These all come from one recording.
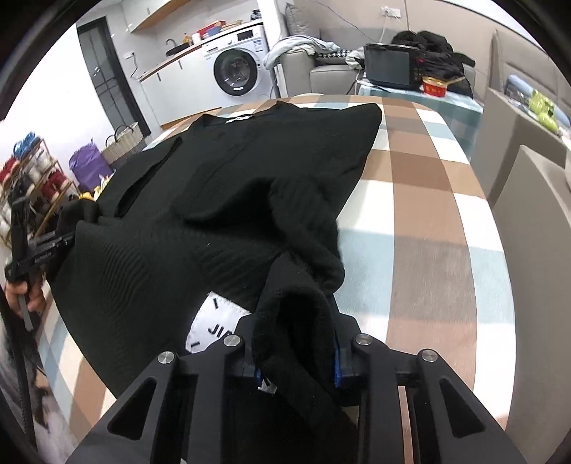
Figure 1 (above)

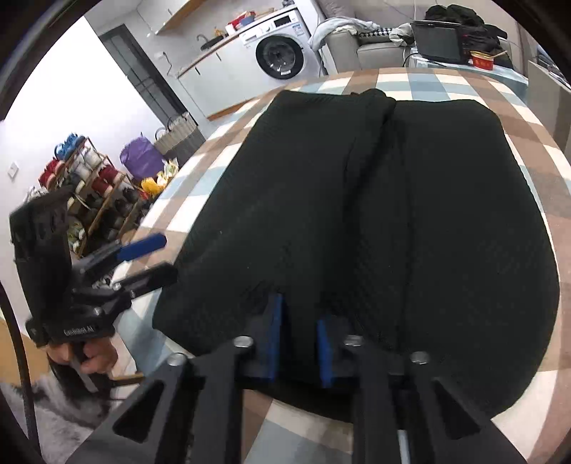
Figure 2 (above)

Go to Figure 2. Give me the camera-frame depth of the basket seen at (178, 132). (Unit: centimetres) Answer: 134.5cm.
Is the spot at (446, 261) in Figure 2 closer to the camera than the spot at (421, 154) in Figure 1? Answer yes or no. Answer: Yes.
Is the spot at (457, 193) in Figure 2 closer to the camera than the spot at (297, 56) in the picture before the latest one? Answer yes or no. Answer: Yes.
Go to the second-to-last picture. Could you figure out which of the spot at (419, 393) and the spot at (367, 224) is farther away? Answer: The spot at (367, 224).
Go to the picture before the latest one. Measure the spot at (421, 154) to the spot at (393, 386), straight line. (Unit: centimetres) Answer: 27.5cm.
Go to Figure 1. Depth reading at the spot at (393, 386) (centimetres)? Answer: 5.1cm.
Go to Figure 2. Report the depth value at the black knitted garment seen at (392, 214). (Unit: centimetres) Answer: 14.1cm.
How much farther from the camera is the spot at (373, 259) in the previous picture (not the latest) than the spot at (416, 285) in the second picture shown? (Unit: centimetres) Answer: 4.6cm.
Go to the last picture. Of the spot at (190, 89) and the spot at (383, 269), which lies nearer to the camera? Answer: The spot at (383, 269).
